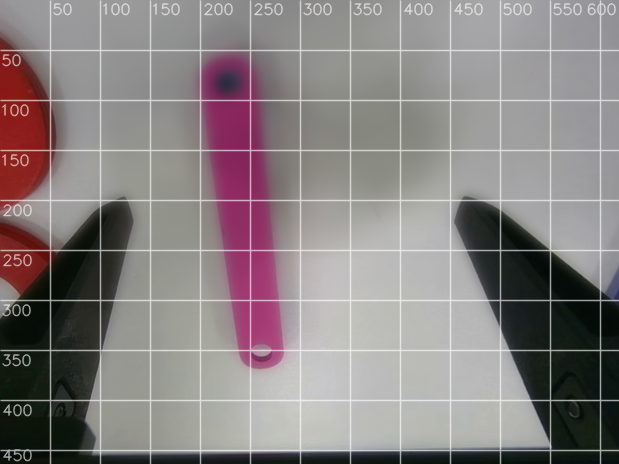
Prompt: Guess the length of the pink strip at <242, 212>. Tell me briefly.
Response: close to 5.1 inches

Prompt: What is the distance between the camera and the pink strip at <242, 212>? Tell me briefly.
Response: 6.3 inches or so.

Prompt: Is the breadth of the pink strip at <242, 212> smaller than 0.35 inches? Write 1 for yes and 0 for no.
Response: 0

